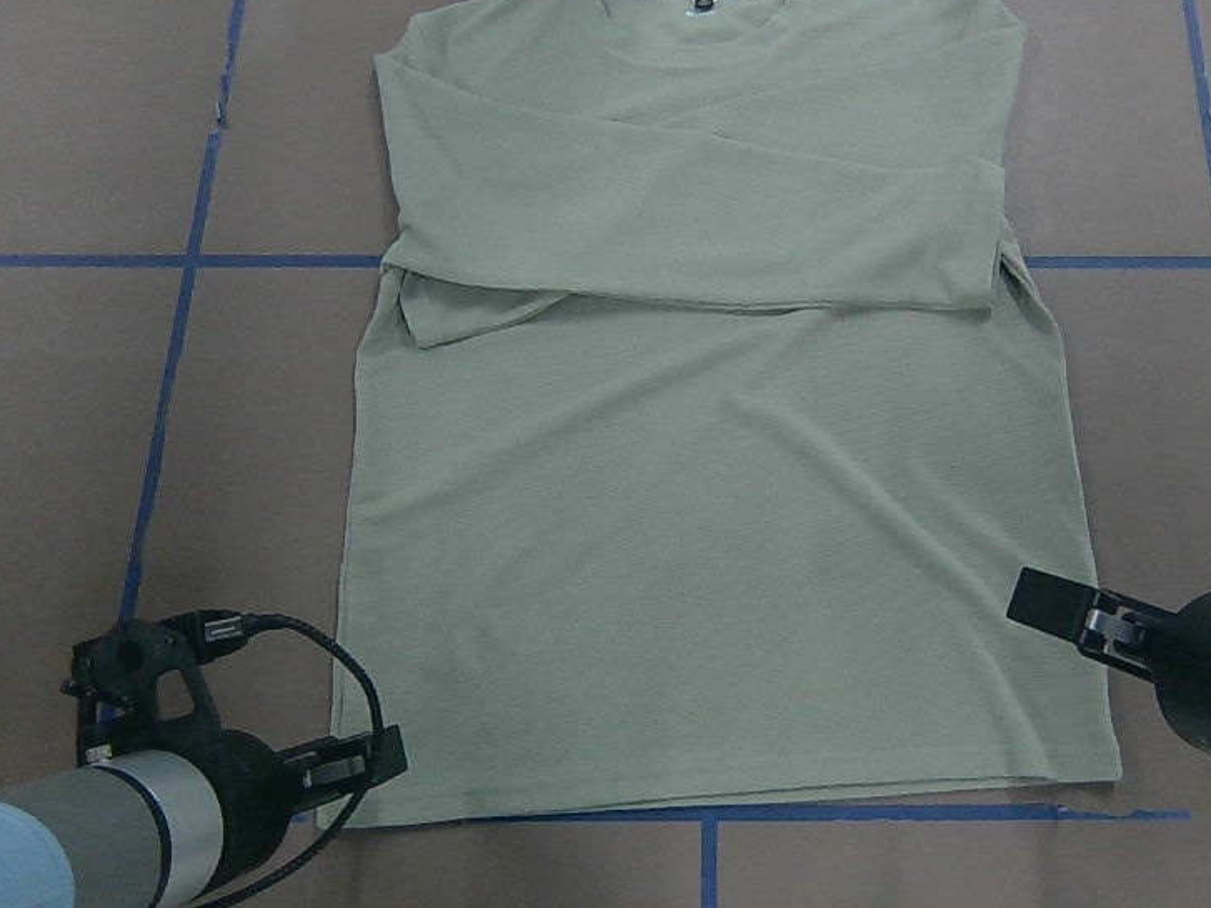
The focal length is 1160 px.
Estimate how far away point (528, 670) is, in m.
0.79
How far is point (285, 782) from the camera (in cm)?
59.4
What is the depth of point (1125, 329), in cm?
88.7
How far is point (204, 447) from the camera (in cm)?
83.9
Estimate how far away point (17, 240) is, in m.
0.90
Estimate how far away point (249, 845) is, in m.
0.56
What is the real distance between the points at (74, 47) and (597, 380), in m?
0.54
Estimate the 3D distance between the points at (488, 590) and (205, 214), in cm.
38.2
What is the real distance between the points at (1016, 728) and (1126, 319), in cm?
32.5
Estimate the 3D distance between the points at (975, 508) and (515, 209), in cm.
41.5
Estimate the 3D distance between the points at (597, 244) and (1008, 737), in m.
0.46
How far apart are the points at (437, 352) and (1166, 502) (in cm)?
54.2
